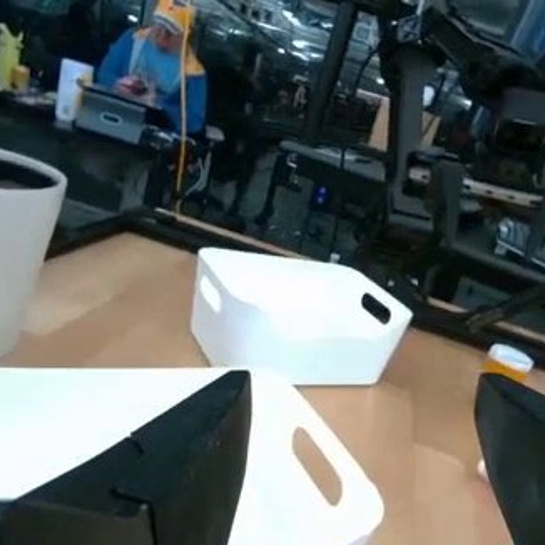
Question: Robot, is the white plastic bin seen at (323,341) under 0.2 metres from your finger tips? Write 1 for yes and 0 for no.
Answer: 0

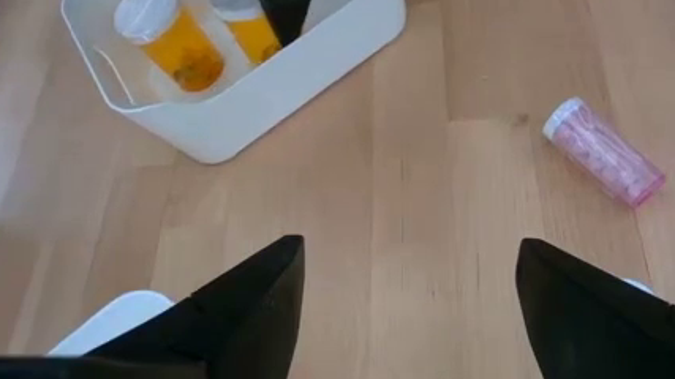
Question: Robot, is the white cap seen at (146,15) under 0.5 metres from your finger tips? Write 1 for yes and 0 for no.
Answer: 1

